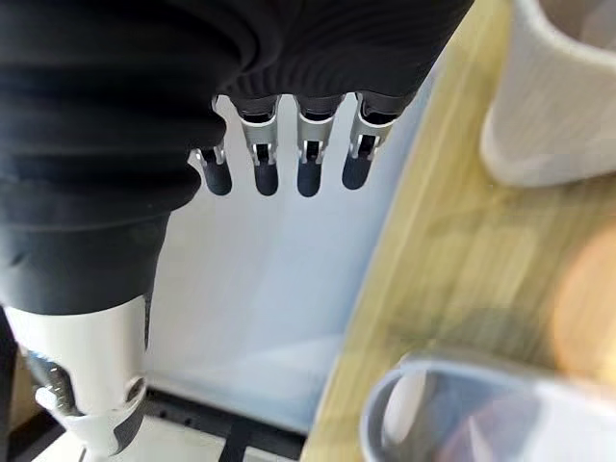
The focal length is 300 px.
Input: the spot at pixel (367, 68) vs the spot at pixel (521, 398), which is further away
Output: The spot at pixel (521, 398).
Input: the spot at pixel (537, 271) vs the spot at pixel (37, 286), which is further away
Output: The spot at pixel (537, 271).
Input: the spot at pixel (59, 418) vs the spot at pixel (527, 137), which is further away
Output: The spot at pixel (527, 137).
